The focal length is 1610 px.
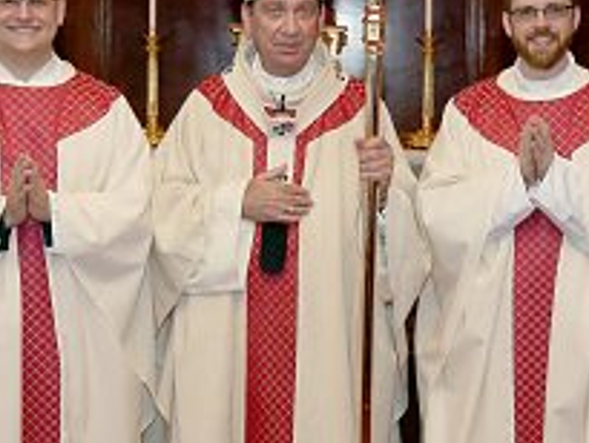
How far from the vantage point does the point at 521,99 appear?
4696mm

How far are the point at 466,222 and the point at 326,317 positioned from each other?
18.9 inches

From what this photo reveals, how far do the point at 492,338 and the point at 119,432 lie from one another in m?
1.09

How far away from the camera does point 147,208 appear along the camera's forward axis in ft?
14.9

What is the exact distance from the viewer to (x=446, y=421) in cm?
460

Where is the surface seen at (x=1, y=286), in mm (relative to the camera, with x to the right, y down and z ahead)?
(-814, 180, 4472)

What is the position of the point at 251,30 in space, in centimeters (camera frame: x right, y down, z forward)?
(-13, -56, 472)

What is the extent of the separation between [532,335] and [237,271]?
86 centimetres

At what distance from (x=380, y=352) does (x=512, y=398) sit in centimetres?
41

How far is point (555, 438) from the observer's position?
448cm

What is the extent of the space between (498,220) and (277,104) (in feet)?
2.39

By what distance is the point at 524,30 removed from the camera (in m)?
4.60

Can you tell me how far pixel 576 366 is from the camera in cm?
446

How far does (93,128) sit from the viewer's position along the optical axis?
4601 millimetres

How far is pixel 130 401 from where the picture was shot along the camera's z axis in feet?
14.9

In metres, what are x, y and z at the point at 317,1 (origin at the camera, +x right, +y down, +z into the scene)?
(0.07, -0.63, 4.68)

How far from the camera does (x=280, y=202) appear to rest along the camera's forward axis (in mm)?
4471

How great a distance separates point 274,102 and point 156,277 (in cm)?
61
